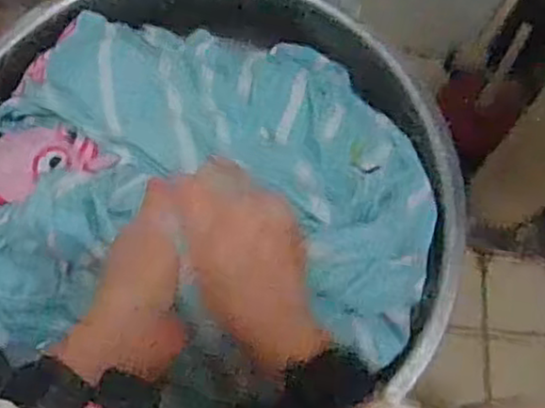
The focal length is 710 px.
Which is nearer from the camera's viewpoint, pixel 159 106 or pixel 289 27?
pixel 159 106

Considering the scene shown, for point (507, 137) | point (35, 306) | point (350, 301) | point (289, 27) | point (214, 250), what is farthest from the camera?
point (507, 137)

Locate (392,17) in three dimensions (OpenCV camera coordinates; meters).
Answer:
(0.212, -0.330, 1.231)

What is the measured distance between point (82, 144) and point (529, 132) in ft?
2.431

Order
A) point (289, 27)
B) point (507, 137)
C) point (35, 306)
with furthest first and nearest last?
point (507, 137), point (289, 27), point (35, 306)

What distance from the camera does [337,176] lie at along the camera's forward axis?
21.95 inches

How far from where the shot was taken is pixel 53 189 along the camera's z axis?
50.8 centimetres

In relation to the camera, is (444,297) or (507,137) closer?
(444,297)

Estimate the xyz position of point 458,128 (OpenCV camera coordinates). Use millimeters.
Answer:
(317, -132, 1221)

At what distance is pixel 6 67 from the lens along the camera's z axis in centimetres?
62.1

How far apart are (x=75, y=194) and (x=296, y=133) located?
18.7 centimetres

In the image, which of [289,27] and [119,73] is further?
[289,27]

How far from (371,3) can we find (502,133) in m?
0.323

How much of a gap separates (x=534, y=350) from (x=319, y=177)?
764 millimetres

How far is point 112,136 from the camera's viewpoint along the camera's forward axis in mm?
583

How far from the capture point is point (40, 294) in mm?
564

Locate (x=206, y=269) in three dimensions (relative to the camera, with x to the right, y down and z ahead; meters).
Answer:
(-0.040, 0.038, 0.428)

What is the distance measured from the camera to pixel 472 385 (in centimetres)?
118.7

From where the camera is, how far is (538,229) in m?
1.133

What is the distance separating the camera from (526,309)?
46.48 inches

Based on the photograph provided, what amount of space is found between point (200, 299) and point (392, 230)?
0.607 ft

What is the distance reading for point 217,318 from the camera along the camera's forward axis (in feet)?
1.380

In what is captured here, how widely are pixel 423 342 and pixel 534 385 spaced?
25.45 inches
